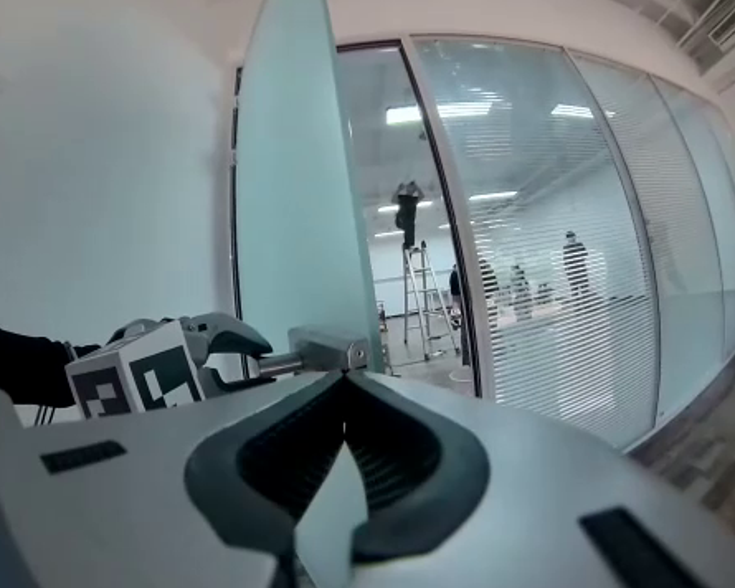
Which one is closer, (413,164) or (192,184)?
(192,184)

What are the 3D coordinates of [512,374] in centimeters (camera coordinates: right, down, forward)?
(57.4, 33.2, 93.0)

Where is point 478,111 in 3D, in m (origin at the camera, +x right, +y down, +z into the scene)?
(0.529, -0.809, 0.903)

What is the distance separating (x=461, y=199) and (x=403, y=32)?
0.985 metres

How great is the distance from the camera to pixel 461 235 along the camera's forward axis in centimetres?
90.2

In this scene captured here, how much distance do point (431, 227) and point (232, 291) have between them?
83.5cm

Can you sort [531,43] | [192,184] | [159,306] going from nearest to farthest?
[159,306]
[192,184]
[531,43]

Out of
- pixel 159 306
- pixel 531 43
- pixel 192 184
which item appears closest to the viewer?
pixel 159 306

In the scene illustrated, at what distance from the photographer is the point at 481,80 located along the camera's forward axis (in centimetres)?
89.5

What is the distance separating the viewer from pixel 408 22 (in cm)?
85.1

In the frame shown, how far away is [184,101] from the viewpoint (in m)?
0.597

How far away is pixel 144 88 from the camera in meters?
0.409

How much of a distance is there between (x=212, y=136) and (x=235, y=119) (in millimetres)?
178

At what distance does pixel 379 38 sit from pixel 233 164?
986 mm

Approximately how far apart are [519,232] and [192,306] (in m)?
1.253

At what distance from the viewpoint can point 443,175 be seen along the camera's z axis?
905 mm

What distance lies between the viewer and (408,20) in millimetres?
850

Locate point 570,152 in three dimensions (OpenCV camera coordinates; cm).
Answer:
(100.9, -63.1, 90.4)

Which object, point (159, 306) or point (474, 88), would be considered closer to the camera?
point (159, 306)

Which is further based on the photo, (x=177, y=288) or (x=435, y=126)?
(x=435, y=126)

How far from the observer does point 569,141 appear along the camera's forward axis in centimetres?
90.2

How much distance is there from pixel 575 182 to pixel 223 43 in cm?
192.1

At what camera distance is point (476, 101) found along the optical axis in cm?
90.0
